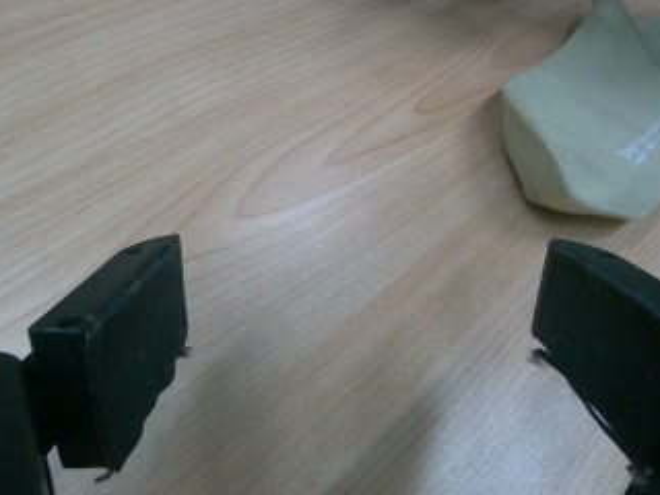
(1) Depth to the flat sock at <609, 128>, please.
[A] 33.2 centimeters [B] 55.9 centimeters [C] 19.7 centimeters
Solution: [C]
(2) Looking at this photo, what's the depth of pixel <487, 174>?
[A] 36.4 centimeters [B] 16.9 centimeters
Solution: [B]
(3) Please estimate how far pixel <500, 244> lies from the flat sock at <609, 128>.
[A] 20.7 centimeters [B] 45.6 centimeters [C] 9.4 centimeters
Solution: [C]
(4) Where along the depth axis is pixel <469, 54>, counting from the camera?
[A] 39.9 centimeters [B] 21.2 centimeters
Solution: [B]
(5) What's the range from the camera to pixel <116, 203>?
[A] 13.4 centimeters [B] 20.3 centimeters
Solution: [A]
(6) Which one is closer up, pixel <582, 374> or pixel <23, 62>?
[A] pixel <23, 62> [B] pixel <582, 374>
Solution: [B]
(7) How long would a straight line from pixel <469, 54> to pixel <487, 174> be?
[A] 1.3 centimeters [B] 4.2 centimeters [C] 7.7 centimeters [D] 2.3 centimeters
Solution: [C]
